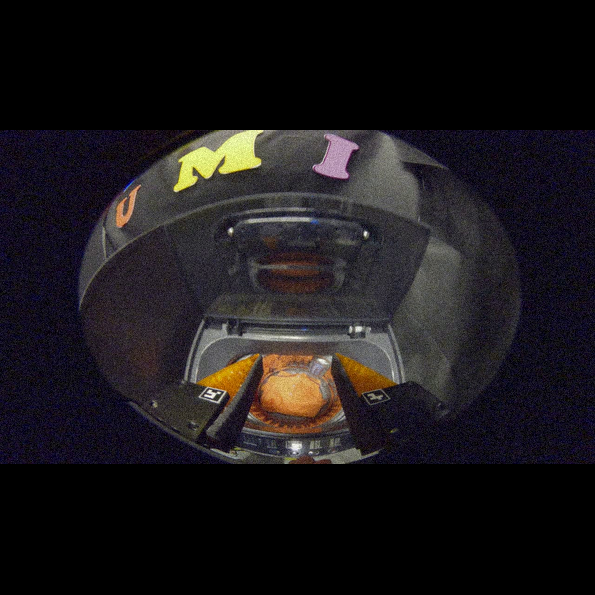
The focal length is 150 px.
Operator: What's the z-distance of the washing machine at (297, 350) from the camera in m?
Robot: 0.274
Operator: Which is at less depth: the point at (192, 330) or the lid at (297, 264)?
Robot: lid at (297, 264)
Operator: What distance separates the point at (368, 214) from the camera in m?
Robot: 0.144
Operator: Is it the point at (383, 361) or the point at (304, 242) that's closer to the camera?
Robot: point at (304, 242)
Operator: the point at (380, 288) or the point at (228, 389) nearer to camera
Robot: point at (228, 389)
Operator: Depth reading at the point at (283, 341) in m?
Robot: 0.260
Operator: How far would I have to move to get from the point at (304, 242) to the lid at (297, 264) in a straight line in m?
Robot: 0.037
